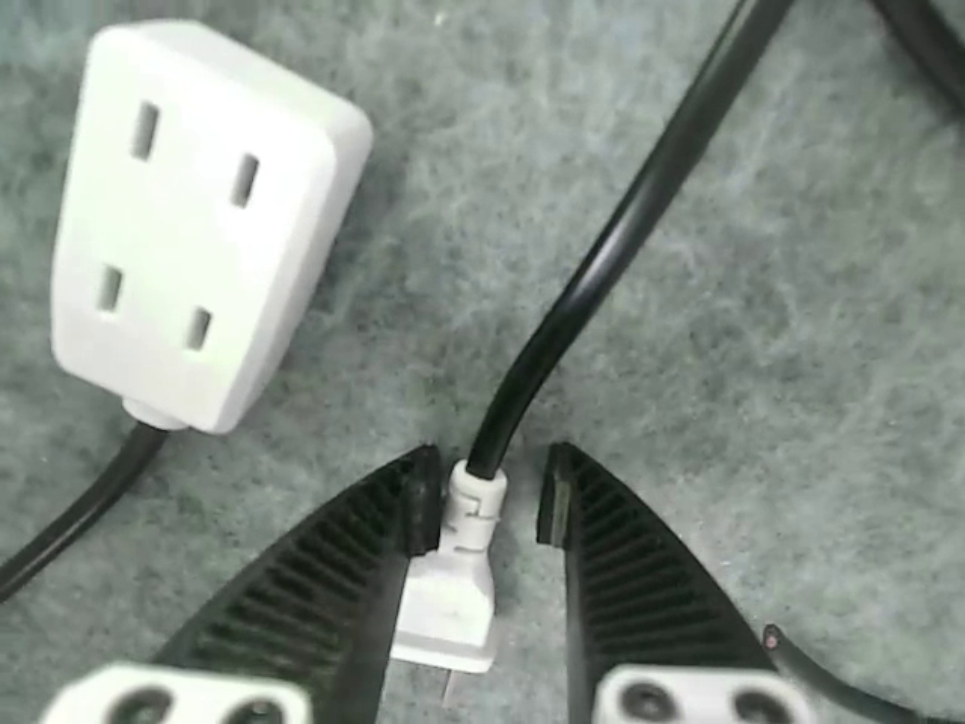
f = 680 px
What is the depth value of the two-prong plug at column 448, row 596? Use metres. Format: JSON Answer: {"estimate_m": 0.120}
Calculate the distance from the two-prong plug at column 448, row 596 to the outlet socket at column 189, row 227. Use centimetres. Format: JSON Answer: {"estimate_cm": 7.4}
